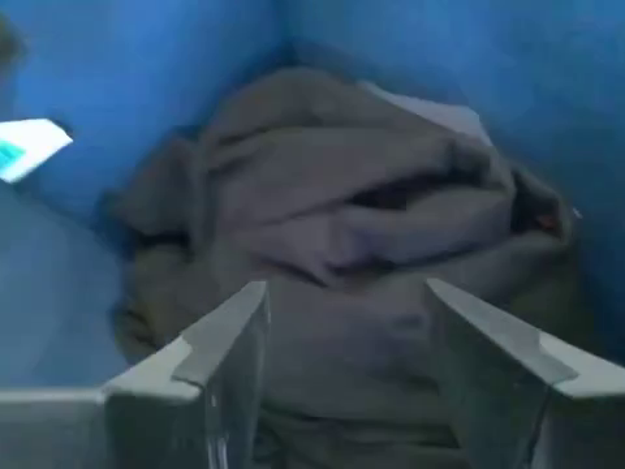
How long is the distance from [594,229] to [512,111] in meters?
0.093

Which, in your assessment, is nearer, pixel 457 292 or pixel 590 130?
pixel 457 292

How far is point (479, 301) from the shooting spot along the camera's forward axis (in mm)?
91

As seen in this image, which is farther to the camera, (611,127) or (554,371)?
(611,127)

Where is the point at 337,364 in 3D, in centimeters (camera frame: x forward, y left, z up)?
(22.0, -1.3, -6.8)

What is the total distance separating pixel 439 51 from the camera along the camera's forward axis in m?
0.270

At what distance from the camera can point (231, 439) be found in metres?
0.074

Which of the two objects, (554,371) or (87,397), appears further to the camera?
(554,371)

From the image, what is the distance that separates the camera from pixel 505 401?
0.071m

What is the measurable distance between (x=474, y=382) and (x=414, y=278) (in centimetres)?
14.8

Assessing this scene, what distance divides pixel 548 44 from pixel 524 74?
0.063 ft

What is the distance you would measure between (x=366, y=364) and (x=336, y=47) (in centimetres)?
22.1

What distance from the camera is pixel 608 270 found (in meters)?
0.282

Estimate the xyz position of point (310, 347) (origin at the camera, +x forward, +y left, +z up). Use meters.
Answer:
(0.223, 0.001, -0.059)

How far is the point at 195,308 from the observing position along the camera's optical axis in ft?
0.829

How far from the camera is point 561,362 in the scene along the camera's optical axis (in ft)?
0.212

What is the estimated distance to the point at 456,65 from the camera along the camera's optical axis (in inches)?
10.58
